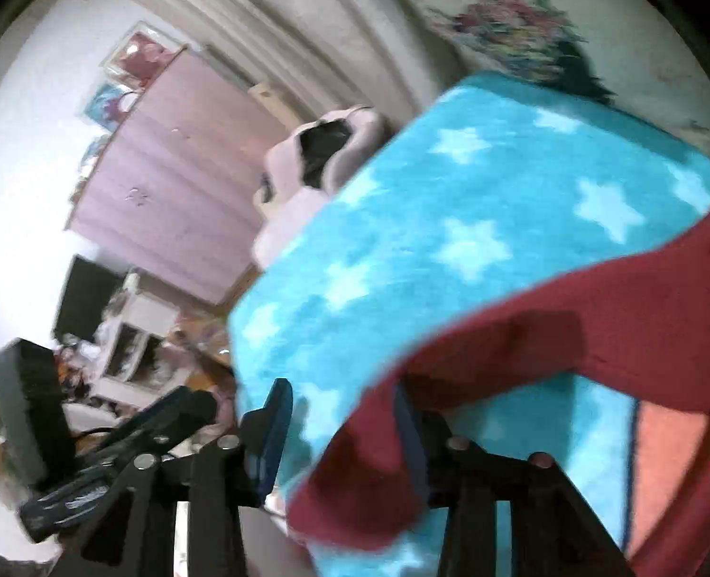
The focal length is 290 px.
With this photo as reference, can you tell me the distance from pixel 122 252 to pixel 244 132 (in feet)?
3.226

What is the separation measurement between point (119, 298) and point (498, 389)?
2.021 m

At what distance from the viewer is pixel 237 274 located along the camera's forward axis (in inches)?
71.17

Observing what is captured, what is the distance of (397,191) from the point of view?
0.758 feet

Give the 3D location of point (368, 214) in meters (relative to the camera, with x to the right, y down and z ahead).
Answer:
(0.012, -0.062, 0.240)

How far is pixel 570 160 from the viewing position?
0.498ft

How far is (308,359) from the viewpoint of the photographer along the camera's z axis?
21.9 centimetres

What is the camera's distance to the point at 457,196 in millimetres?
197

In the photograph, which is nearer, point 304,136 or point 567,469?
point 567,469

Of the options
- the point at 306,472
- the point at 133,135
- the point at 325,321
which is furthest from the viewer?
the point at 133,135

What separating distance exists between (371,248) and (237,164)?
4.777ft

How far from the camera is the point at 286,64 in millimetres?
725

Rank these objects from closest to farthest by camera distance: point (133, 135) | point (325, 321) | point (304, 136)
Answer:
1. point (325, 321)
2. point (304, 136)
3. point (133, 135)

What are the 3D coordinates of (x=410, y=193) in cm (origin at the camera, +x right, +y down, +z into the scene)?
(4.5, -7.7, 22.3)

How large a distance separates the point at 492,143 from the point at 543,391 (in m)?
0.185

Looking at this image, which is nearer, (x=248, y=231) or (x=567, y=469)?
(x=567, y=469)

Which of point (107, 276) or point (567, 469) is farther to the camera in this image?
point (107, 276)

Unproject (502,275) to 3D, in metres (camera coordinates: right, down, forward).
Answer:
(0.088, -0.009, 0.158)

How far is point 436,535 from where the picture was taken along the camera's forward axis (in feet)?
0.373

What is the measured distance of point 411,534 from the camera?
12.1cm

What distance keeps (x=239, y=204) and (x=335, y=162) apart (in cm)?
109.9

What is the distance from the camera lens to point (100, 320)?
1399 mm

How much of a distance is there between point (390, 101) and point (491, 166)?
489 millimetres
